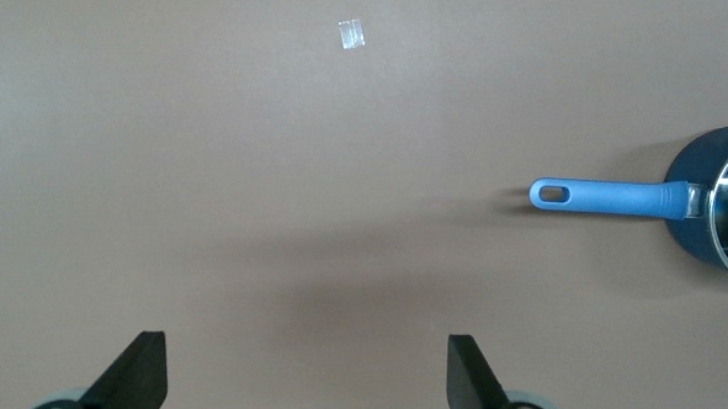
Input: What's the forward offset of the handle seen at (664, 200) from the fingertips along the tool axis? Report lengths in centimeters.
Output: 30.3 centimetres ahead.
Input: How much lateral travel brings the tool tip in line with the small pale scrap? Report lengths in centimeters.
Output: Just about 2.5 centimetres to the right.
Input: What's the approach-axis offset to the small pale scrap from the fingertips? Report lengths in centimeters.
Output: About 38.1 centimetres along the axis.
